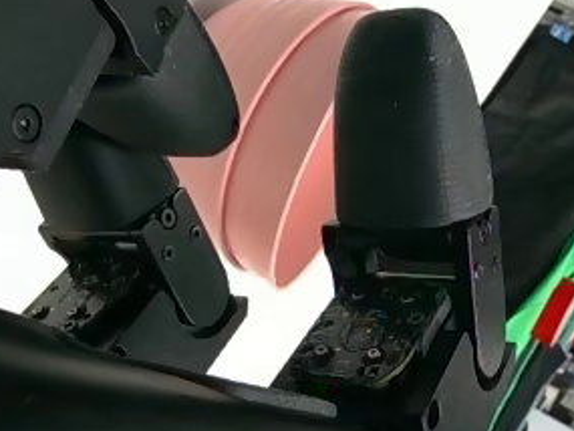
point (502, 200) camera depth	102 centimetres.
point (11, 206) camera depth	29 centimetres.
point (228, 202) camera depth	31 centimetres.
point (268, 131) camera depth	29 centimetres.
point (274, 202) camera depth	30 centimetres.
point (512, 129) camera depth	107 centimetres.
